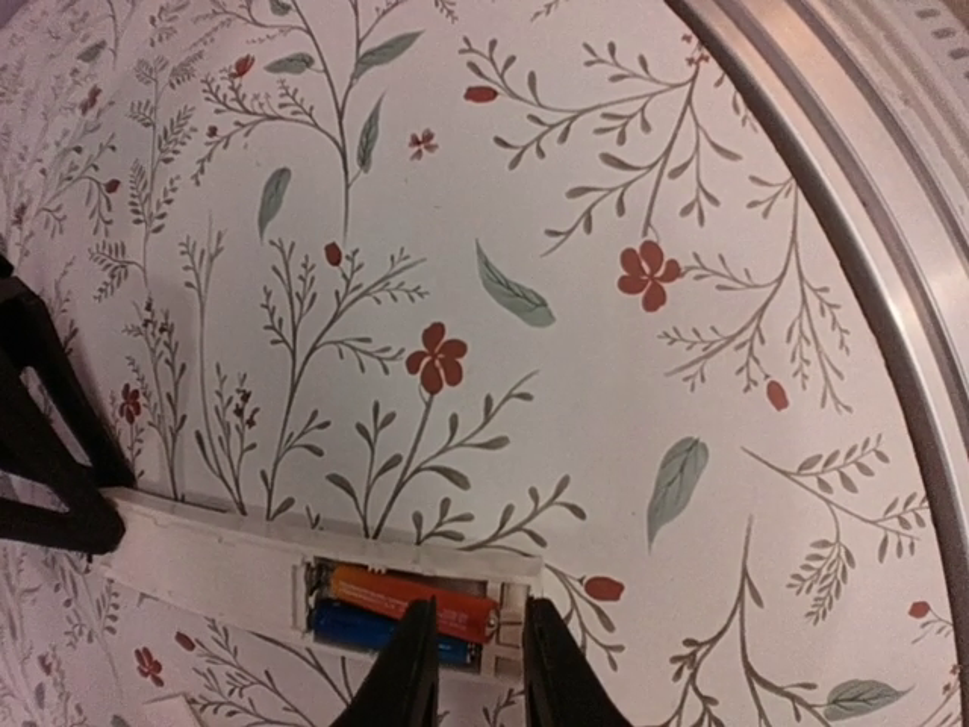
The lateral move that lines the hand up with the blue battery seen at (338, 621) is 3.6 cm to the left.
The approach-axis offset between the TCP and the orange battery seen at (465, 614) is 1.1 cm.
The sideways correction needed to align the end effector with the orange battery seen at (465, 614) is 0.4 cm to the left.
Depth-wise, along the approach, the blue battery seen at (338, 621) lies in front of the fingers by 1.5 cm.
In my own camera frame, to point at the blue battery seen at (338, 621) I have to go down.
